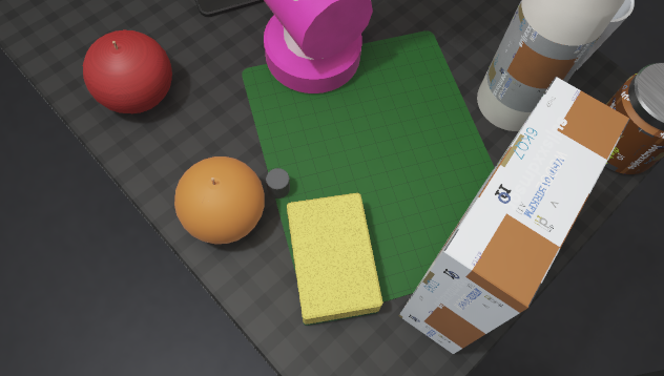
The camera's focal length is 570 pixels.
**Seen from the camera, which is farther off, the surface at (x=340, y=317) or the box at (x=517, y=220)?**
the surface at (x=340, y=317)

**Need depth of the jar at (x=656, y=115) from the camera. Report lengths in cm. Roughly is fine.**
50 centimeters

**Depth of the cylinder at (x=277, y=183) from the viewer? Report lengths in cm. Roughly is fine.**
55 centimeters

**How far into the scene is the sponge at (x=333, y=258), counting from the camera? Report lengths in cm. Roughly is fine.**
51 centimeters

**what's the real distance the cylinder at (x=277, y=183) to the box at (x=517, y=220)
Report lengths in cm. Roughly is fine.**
26 centimeters

